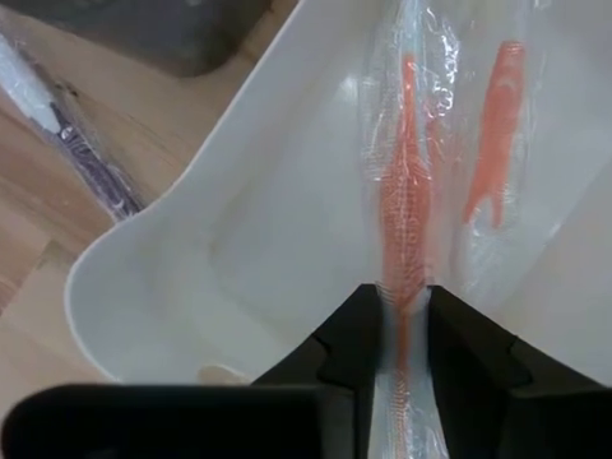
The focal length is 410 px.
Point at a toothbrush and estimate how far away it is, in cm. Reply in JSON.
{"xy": [14, 75], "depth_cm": 16.9}
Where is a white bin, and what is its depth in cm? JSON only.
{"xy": [213, 279], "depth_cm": 17.9}
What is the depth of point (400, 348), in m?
0.100
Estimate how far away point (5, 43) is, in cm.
17.0
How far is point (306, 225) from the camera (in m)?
0.180
